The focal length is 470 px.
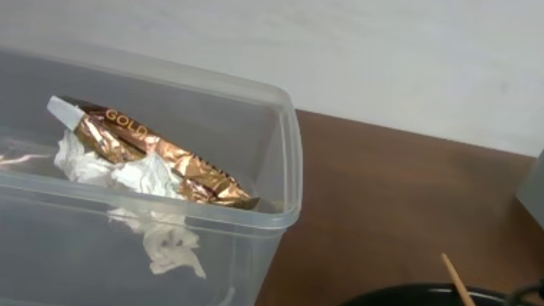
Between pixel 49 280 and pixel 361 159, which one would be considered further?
pixel 361 159

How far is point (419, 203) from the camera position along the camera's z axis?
0.498m

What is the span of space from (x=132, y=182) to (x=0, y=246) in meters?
0.107

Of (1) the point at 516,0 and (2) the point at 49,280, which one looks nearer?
(2) the point at 49,280

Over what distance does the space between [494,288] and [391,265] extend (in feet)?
0.325

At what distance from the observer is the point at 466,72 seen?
2.087 feet

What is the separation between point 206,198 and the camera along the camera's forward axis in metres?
0.376

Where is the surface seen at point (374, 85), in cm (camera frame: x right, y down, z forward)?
(14.4, -9.4, 63.9)

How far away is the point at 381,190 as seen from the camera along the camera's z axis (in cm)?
50.5

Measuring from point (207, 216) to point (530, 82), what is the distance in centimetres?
59.9

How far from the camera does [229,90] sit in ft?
1.261

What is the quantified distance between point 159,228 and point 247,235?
4.5 centimetres

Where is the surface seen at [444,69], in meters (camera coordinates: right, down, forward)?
(0.242, -0.117, 0.633)

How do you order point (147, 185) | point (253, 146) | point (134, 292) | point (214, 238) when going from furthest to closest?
point (253, 146) > point (147, 185) > point (134, 292) > point (214, 238)

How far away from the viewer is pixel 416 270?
0.397 metres

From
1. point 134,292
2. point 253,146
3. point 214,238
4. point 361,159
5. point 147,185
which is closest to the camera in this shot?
point 214,238

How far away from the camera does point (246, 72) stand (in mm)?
621

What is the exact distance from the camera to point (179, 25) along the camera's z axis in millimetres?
587

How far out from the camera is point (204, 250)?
0.248 m

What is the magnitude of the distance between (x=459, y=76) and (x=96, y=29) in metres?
0.481

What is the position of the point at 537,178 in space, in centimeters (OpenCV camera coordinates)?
(32.4, 3.0, 53.8)

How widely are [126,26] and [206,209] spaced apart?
0.418 meters
